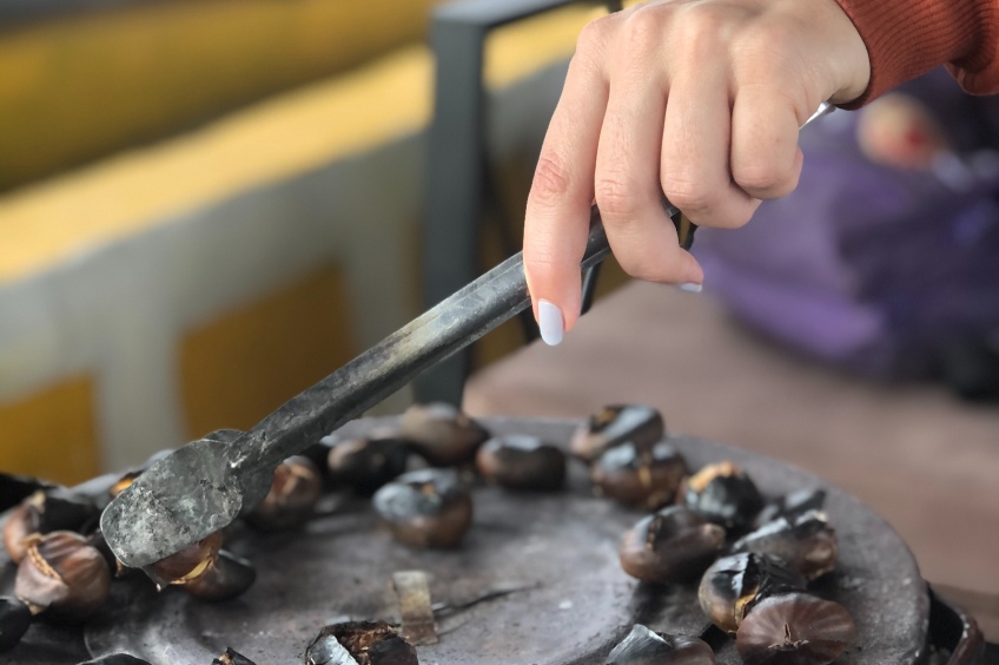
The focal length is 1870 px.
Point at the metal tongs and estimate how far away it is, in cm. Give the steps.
Pixel: (318, 410)
Endpoints: (112, 546), (825, 104)
Size in the image = sqrt((825 - 112)^2 + (546 - 104)^2) = 839 px
Physical size ≈ 21.2 cm
Distance = focal length * physical size / size in the image = 1870 * 21.2 / 839 = 47.3 cm
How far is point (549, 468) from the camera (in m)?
0.595
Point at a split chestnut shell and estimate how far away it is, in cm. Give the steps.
Pixel: (670, 546)
Endpoints: (621, 558), (723, 533)
Size in the image = sqrt((723 - 621)^2 + (558 - 533)^2) = 105 px
Physical size ≈ 3.0 cm
Distance = focal length * physical size / size in the image = 1870 * 3.0 / 105 = 53.4 cm
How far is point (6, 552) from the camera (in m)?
0.544
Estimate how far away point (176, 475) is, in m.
0.476
